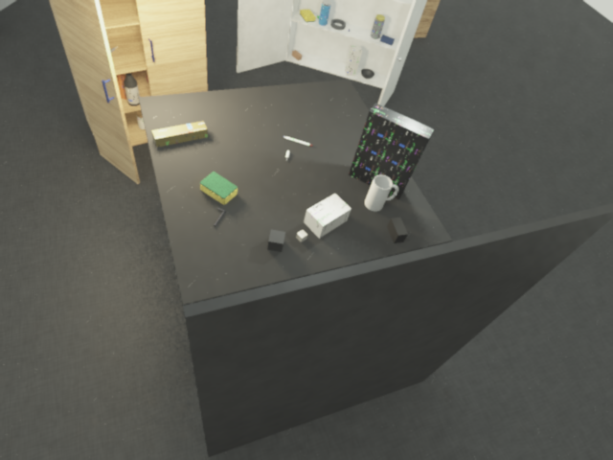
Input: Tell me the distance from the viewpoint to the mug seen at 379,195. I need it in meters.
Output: 1.45 m
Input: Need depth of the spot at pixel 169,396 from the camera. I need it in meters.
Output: 1.69 m
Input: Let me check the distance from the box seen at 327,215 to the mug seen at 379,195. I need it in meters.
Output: 0.20 m
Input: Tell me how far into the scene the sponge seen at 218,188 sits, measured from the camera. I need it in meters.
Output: 1.43 m
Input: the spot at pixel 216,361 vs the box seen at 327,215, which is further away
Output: the box seen at 327,215
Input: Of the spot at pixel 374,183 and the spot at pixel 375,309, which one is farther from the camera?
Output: the spot at pixel 374,183
